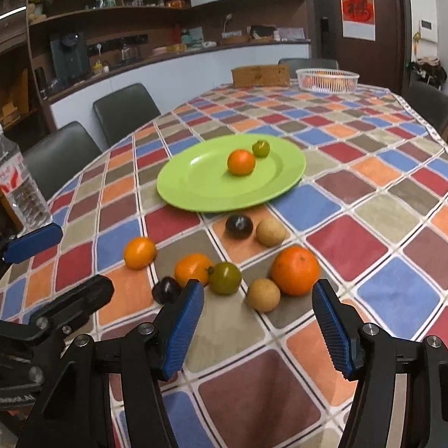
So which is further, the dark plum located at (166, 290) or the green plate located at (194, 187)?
the green plate
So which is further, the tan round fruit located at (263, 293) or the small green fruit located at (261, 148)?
the small green fruit
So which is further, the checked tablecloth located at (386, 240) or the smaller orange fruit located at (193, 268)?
the checked tablecloth
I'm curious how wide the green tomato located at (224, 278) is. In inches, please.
roughly 1.1 inches
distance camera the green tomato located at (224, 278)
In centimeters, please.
roughly 18.5 centimeters
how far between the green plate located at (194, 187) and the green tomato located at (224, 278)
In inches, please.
roughly 7.0 inches
